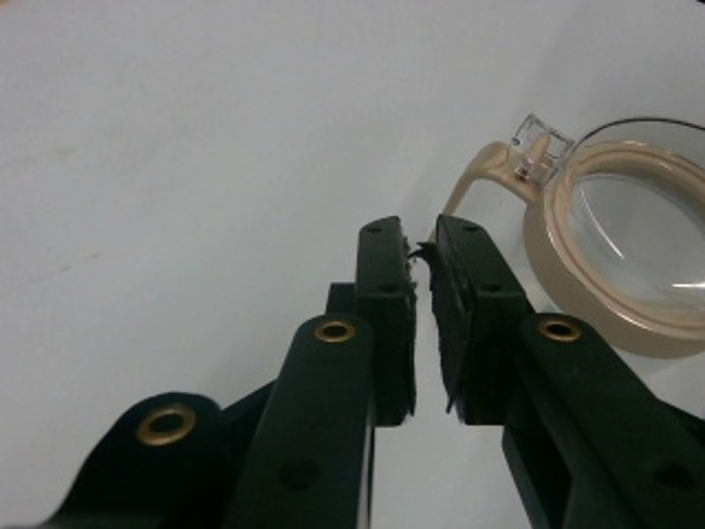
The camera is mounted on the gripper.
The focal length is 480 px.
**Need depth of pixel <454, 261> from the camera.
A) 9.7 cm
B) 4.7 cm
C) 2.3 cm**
A) 9.7 cm

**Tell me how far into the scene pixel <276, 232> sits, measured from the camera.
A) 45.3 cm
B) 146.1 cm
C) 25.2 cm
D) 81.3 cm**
C) 25.2 cm

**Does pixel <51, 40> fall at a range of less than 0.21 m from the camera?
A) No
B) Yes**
A) No

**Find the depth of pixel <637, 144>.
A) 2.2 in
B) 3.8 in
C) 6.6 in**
C) 6.6 in

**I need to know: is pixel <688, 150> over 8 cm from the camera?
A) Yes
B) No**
A) Yes

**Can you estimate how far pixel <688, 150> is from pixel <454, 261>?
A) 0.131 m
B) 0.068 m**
A) 0.131 m

